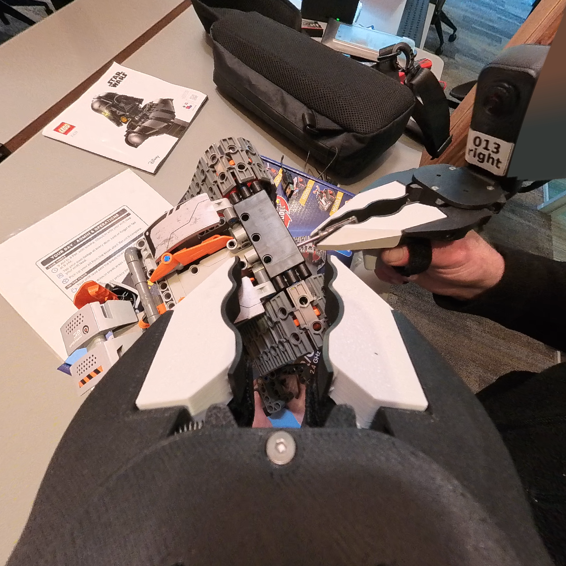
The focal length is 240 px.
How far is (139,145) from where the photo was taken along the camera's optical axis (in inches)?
14.65

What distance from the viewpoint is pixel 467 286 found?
24.6cm

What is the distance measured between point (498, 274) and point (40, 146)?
61.5 centimetres

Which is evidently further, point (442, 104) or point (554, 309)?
point (442, 104)

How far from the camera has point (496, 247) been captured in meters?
0.247

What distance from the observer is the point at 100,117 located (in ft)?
1.249

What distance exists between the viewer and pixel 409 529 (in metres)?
0.039

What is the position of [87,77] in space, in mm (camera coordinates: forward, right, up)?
(409, -337, 354)

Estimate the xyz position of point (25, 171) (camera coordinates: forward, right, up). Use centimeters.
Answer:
(33.4, -36.2, 15.7)

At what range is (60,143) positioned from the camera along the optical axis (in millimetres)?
358

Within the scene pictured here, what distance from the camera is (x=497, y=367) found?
1362mm

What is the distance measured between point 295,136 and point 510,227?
2171 millimetres

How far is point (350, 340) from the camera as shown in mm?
79

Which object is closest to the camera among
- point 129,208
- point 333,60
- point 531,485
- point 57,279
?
point 531,485

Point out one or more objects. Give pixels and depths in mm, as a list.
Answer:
- booklet [125,113]: 391 mm
- screwdriver [333,226]: 196 mm
- black bag [306,79]: 346 mm
- white sheet [61,245]: 305 mm
- grey controller [92,330]: 161 mm

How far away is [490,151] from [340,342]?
0.730ft

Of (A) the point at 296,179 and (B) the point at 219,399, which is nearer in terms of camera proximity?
(B) the point at 219,399

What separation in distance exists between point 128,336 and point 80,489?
147mm
